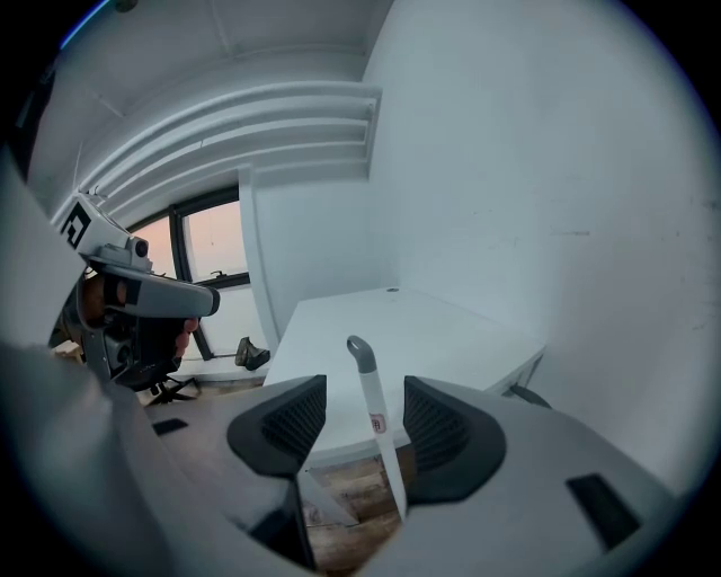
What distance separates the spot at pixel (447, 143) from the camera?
The spot at pixel (447, 143) is at a depth of 0.432 metres.
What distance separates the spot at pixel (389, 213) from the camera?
The spot at pixel (389, 213) is at a depth of 1.005 metres.
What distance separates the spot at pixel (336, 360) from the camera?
The spot at pixel (336, 360) is at a depth of 0.367 metres.
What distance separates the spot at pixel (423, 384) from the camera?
The spot at pixel (423, 384) is at a depth of 0.079 metres.
